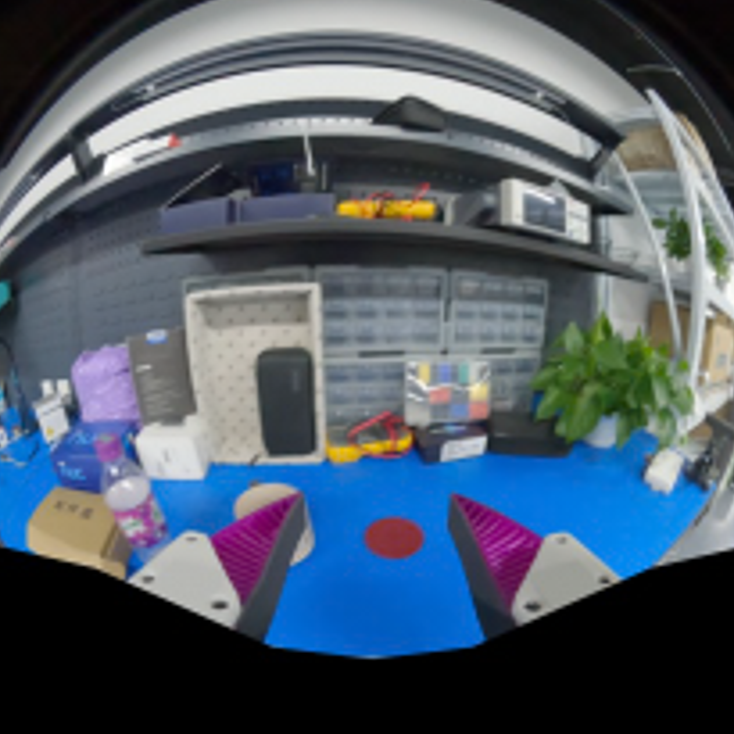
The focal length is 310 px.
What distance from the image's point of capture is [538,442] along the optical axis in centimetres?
58.5

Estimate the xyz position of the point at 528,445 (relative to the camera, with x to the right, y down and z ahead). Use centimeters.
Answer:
(34.5, 16.7, 59.4)

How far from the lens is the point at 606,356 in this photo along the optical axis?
486 millimetres

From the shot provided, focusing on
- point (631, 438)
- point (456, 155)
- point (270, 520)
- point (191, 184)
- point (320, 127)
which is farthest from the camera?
point (631, 438)

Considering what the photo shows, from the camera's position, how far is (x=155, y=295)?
2.300 ft

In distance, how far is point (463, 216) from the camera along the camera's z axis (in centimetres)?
57.4

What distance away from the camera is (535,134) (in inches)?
24.44

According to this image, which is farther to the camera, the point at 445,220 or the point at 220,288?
the point at 445,220

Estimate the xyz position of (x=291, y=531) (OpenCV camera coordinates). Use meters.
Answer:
(-0.034, 0.072, 0.122)

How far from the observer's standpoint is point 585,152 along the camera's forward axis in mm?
630

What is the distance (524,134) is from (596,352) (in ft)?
2.13

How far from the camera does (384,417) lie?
676 mm

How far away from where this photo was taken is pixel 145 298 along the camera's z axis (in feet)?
2.29

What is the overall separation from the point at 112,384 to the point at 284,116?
78.1 cm

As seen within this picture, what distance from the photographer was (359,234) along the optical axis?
516 millimetres

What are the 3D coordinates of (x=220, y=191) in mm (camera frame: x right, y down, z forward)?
(-318, -381, 543)

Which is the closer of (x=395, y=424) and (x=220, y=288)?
(x=220, y=288)

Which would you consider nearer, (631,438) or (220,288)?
(220,288)

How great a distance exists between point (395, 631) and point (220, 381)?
1.852 ft

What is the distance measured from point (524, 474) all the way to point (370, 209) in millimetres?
591

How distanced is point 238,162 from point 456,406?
0.78 meters

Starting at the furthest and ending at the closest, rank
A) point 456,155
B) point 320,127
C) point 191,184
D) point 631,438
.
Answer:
point 631,438 → point 456,155 → point 320,127 → point 191,184

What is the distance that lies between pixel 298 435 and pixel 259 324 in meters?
0.23
